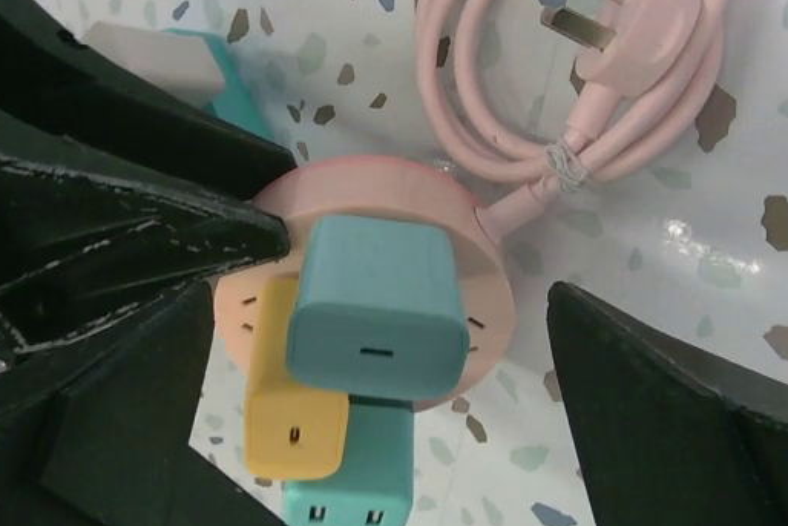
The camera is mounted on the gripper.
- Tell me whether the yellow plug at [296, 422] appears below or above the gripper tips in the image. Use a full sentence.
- In the image, the yellow plug at [296, 422] is below the gripper tips.
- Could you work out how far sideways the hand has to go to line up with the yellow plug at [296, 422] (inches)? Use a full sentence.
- The lateral move that lines the hand up with the yellow plug at [296, 422] is 0.9 inches to the left.
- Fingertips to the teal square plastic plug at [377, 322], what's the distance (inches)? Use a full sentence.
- The distance separating the teal square plastic plug at [377, 322] from the fingertips is 0.5 inches.
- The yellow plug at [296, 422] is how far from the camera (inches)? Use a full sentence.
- Relative to the camera, the yellow plug at [296, 422] sits at a depth of 6.2 inches.
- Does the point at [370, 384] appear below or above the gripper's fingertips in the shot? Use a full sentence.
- In the shot, the point at [370, 384] is below the gripper's fingertips.
